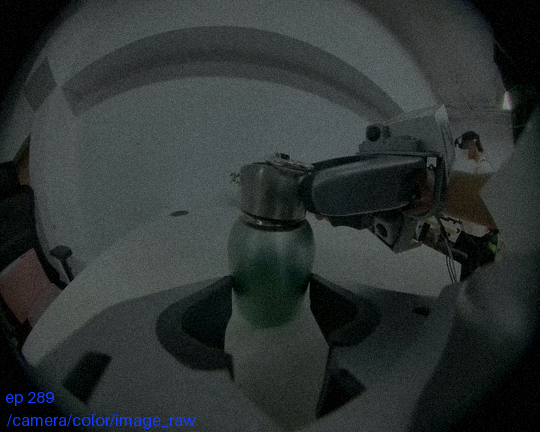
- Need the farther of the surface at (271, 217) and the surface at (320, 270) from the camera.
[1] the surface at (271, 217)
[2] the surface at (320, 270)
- 2
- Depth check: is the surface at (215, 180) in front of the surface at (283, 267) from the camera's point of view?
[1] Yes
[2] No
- 2
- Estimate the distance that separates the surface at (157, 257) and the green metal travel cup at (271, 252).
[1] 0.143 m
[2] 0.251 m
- 2
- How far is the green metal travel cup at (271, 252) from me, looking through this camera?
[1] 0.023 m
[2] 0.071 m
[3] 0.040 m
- 2
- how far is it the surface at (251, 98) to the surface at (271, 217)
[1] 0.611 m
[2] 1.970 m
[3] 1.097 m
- 1
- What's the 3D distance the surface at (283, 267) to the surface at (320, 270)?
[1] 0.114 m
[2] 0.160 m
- 2
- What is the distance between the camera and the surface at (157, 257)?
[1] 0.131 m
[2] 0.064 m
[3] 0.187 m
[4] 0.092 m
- 3
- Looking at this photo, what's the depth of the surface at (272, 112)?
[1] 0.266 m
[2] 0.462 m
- 2
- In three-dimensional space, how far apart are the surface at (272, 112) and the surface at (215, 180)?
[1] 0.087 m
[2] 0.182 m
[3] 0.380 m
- 3
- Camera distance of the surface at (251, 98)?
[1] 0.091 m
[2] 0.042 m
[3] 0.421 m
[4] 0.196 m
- 3
